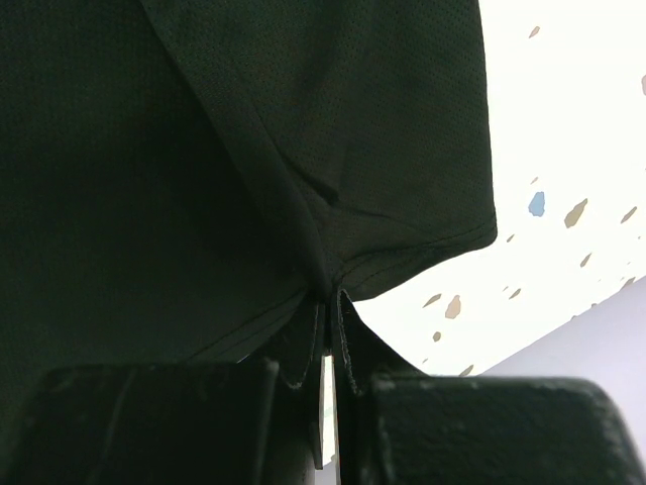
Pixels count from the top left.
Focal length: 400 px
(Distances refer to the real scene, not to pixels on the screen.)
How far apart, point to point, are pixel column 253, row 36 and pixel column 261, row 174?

Roughly 4.1 centimeters

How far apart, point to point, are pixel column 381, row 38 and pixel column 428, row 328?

Roughly 16.2 centimeters

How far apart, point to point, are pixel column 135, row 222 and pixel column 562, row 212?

Roughly 21.6 centimeters

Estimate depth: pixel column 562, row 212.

Roughly 22.3 centimeters

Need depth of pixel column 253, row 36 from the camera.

Roughly 10.9 centimeters

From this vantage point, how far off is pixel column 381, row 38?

Roughly 12.4 centimeters

